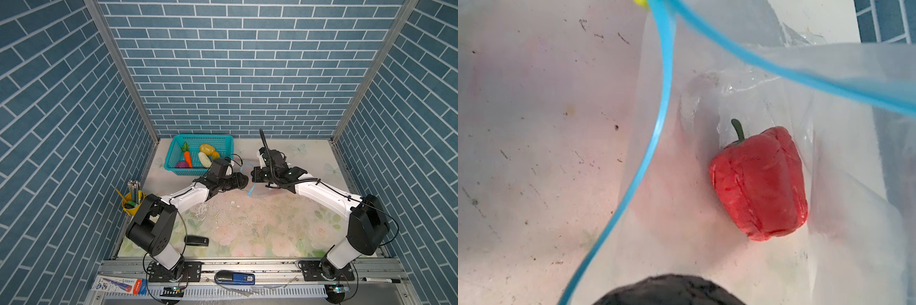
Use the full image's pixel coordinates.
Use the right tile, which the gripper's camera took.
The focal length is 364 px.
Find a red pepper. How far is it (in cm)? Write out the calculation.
Location: (759, 181)
Edge pixels: (712, 185), (802, 172)
Apparent size = √((802 − 712)² + (185 − 172)²) = 91 px
True size ≈ 6.4 cm
Depth = focal length × true size / apparent size = 364 × 6.4 / 91 = 25.6 cm
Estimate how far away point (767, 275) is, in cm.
32.7
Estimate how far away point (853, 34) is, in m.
0.562
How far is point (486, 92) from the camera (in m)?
0.186
